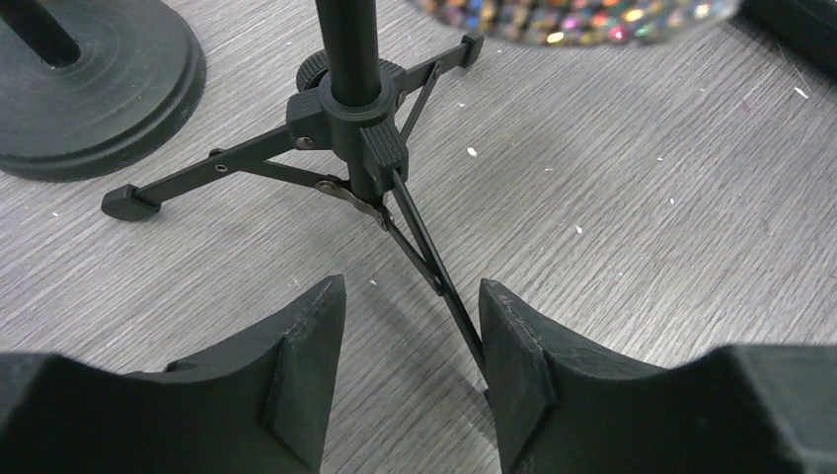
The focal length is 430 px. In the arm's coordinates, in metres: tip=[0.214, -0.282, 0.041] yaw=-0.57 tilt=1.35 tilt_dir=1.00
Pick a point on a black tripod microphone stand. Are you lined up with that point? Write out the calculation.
Black tripod microphone stand: at (347, 109)
Spot straight below the gripper: (409, 314)
Error right in the picture ≈ -0.018 m
Error up in the picture ≈ 0.039 m
Picture right, in the arm's axes = (cos(yaw), sin(yaw)) = (cos(-0.57), sin(-0.57)) = (0.842, -0.540)
Picture up, in the arm's axes = (-sin(yaw), cos(yaw)) = (0.540, 0.842)
Move = error right × picture right + error up × picture up = -0.018 × (0.842, -0.540) + 0.039 × (0.540, 0.842) = (0.006, 0.043) m
Target = tip + move = (0.214, -0.282) + (0.006, 0.043) = (0.220, -0.239) m
Distance to move = √(0.006² + 0.043²) = 0.043 m
Lined up (within 0.02 m)? 0.043 ≥ 0.02, so no
